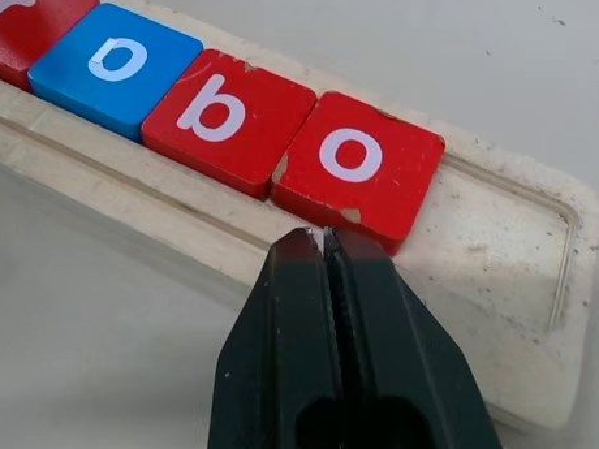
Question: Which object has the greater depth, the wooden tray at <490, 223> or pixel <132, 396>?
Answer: The wooden tray at <490, 223>, it's more distant.

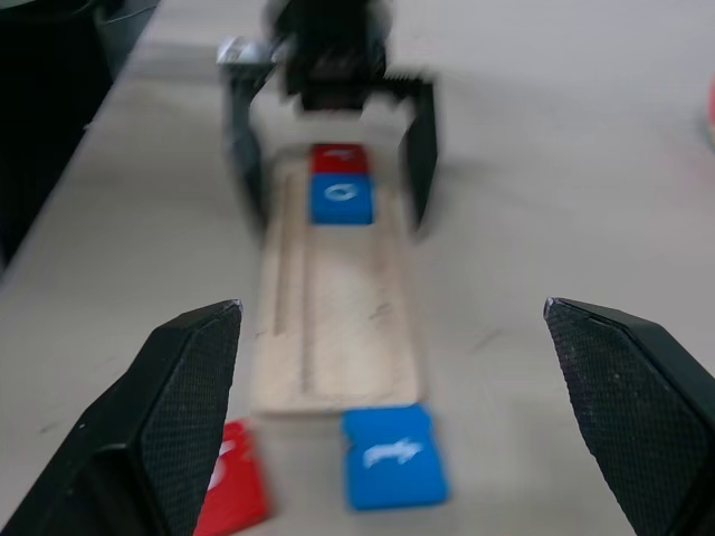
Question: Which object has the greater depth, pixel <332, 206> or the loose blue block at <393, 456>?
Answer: Pixel <332, 206>, it's more distant.

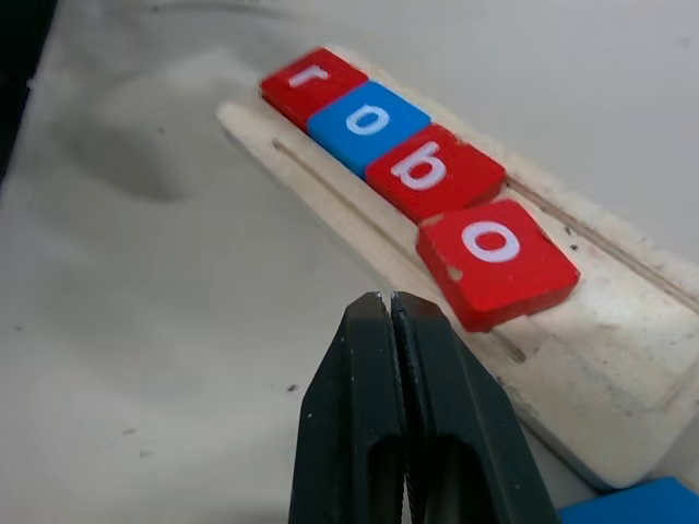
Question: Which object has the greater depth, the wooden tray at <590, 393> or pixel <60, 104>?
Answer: Pixel <60, 104>, it's more distant.

